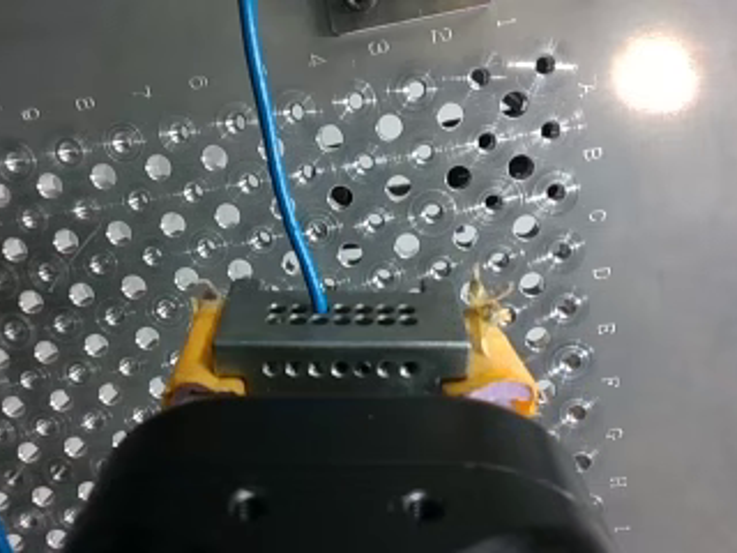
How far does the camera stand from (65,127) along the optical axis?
0.768 feet

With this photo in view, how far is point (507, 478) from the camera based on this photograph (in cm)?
7.6

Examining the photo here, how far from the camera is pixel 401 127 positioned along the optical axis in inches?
8.99

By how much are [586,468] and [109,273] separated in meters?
0.189

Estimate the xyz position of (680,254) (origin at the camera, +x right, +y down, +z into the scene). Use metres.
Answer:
(0.104, -0.007, 0.235)

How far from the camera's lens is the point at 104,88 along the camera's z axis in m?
0.230

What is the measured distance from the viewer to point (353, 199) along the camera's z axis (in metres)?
0.236

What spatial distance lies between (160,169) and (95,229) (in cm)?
3.3

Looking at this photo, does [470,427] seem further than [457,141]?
No

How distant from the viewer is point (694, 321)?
0.791ft

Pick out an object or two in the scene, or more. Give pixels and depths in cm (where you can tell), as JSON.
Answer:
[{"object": "perforated table", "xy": [26, 286], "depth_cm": 25.1}, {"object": "dark grey connector", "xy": [337, 355], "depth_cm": 11.1}, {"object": "blue cable", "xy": [279, 173]}]

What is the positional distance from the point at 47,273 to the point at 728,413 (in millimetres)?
250

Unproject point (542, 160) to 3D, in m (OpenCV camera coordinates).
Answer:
(0.057, -0.038, 0.229)

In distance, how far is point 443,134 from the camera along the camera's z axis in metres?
0.228

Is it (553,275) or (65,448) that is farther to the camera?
(65,448)

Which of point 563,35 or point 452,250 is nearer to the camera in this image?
point 563,35

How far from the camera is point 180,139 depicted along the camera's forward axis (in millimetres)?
233

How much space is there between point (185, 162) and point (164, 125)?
0.014 meters
